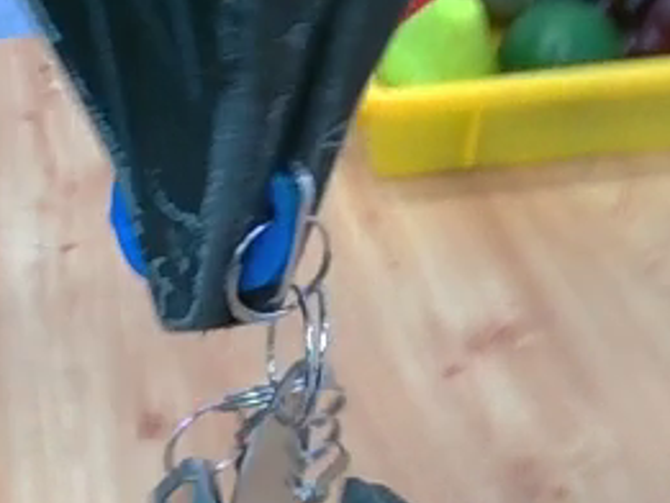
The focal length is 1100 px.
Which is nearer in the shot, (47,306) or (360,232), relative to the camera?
(47,306)

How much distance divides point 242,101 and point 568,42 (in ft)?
1.63

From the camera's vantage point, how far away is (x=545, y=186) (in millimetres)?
631

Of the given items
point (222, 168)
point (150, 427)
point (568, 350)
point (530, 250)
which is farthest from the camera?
point (530, 250)

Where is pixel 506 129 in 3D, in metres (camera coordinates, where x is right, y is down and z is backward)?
(0.088, -0.063, -0.617)

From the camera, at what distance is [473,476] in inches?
18.86

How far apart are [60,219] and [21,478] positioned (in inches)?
6.91

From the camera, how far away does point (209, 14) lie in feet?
0.48

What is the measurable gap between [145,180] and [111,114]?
0.038 feet

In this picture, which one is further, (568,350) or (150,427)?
(568,350)

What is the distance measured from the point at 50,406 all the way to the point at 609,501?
0.25m

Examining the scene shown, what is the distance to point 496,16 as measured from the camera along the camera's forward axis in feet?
2.26

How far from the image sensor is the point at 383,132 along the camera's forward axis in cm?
60.3

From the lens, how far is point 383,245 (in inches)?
23.16

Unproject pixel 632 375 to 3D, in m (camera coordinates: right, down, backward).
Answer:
(0.134, 0.059, -0.529)

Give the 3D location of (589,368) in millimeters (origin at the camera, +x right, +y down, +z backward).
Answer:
(115, 56, -531)

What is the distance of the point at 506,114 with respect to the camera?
60.8cm

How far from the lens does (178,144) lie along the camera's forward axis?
0.526 ft

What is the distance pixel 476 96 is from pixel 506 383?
15.3 cm

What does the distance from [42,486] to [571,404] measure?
23.9cm

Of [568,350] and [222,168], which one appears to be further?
[568,350]

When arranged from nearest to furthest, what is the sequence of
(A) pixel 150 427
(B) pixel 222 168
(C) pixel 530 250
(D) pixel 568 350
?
(B) pixel 222 168, (A) pixel 150 427, (D) pixel 568 350, (C) pixel 530 250

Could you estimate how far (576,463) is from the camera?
0.49m
